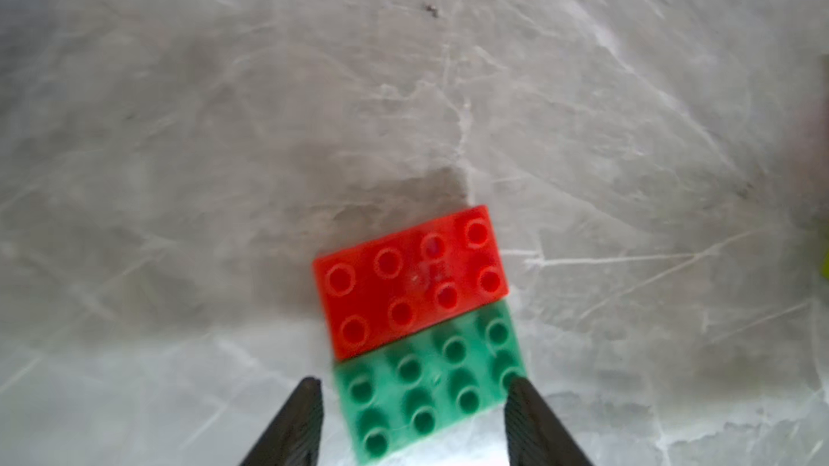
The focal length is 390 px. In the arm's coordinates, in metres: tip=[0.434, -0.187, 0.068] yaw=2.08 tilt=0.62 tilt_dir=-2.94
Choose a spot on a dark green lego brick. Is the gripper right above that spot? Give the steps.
Dark green lego brick: pixel (421, 383)
Where the gripper would land: (390, 355)
Error right in the image ≈ 0.011 m
Error up in the image ≈ -0.009 m
Image right, in the arm's axes = (cos(yaw), sin(yaw)) = (cos(2.08), sin(2.08)) = (-0.487, 0.873)
Image up, in the arm's axes = (-sin(yaw), cos(yaw)) = (-0.873, -0.487)
Move = error right · image right + error up · image up = 0.011 · (-0.487, 0.873) + (-0.009) · (-0.873, -0.487) = (0.002, 0.014) m
Goal = tip + move = (0.434, -0.187) + (0.002, 0.014) = (0.436, -0.173) m
Distance to move = √(0.002² + 0.014²) = 0.014 m
Lined up (within 0.02 m)? 0.014 < 0.02, so yes
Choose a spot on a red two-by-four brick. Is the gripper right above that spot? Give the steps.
Red two-by-four brick: pixel (394, 284)
Where the gripper would land: (390, 355)
Error right in the image ≈ 0.001 m
Error up in the image ≈ 0.022 m
Image right, in the arm's axes = (cos(yaw), sin(yaw)) = (cos(2.08), sin(2.08)) = (-0.487, 0.873)
Image up, in the arm's axes = (-sin(yaw), cos(yaw)) = (-0.873, -0.487)
Move = error right · image right + error up · image up = 0.001 · (-0.487, 0.873) + 0.022 · (-0.873, -0.487) = (-0.020, -0.010) m
Goal = tip + move = (0.434, -0.187) + (-0.020, -0.010) = (0.414, -0.197) m
Distance to move = √((-0.020)² + (-0.010)²) = 0.022 m
Lined up (within 0.02 m)? 0.022 ≥ 0.02, so no
